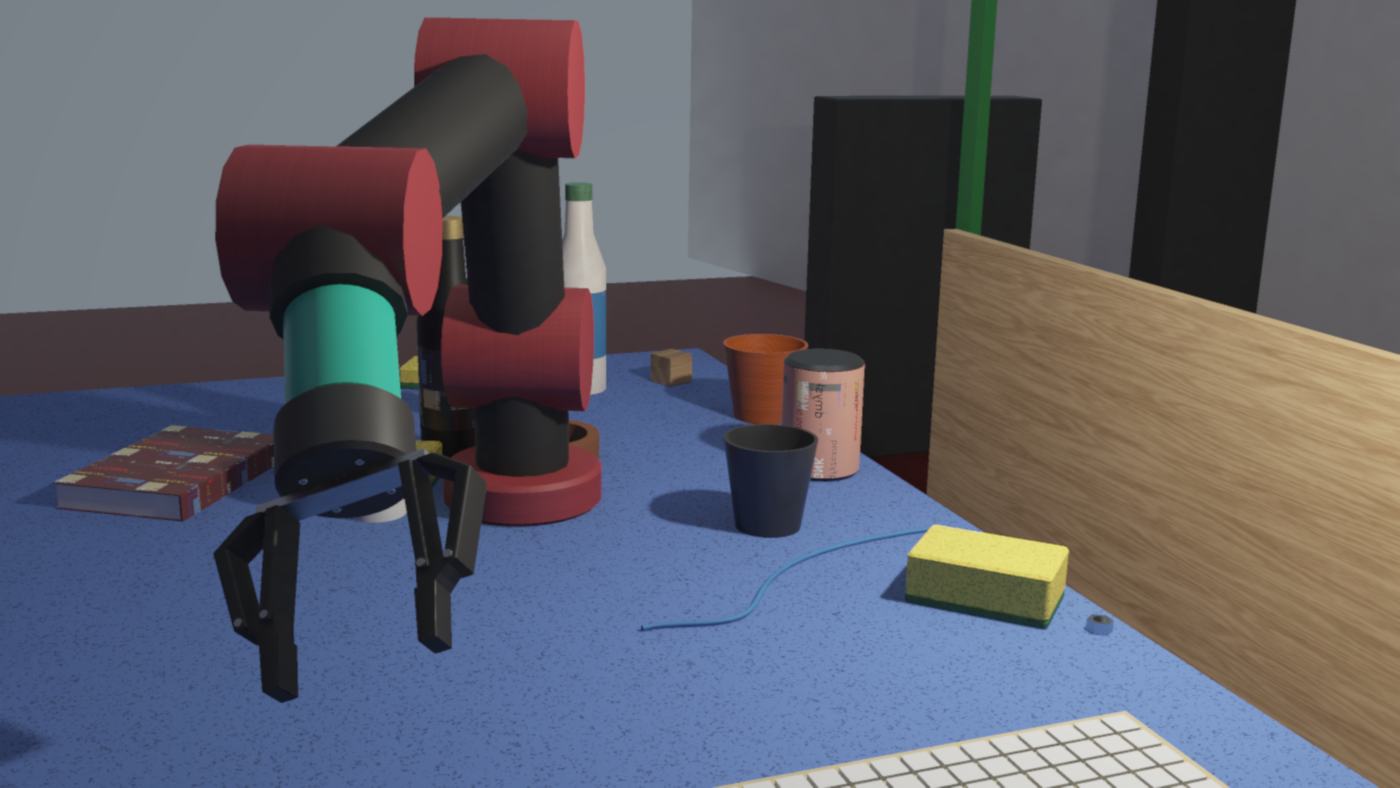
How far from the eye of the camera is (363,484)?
75.2 cm

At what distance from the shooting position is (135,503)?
1.147 m

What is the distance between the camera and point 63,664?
89.0 cm

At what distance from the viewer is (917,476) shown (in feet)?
11.588

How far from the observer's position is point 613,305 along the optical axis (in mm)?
5525

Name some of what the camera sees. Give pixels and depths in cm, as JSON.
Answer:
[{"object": "can", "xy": [826, 407], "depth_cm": 124.5}]

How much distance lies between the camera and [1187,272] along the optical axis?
2.493 meters

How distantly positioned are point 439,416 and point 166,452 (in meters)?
0.245

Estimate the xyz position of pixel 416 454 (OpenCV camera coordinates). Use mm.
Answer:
(-153, 33, 744)

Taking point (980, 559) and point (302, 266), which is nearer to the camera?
point (302, 266)

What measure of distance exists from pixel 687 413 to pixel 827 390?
0.270 meters

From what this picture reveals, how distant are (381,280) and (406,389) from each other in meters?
0.756

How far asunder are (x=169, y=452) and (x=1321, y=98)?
3487 mm

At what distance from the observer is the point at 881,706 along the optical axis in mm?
856

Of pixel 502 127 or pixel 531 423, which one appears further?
pixel 531 423

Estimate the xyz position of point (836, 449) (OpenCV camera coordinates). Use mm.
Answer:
(124, 51, 1257)

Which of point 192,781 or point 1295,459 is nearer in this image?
point 192,781

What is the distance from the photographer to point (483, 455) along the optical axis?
1.167m
